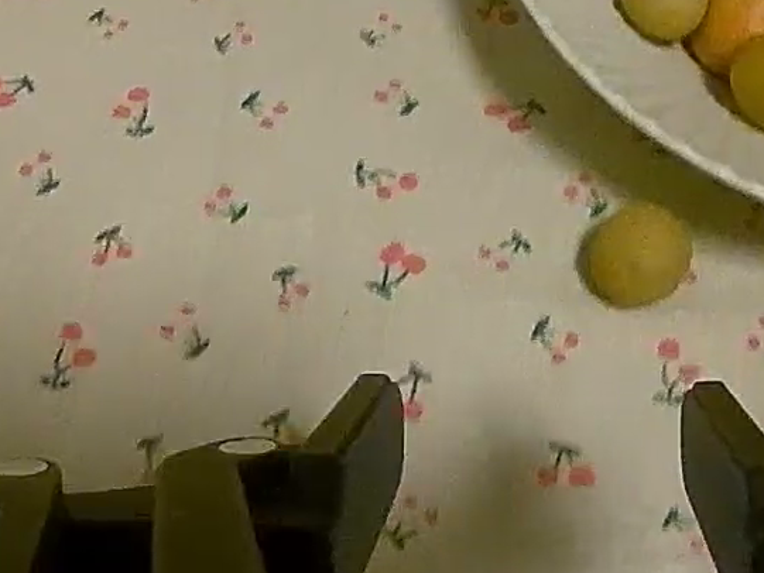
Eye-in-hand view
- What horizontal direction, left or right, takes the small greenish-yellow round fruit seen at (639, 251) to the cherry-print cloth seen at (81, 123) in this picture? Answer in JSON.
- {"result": "left"}
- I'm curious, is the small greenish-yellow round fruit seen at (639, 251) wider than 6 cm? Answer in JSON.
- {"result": false}
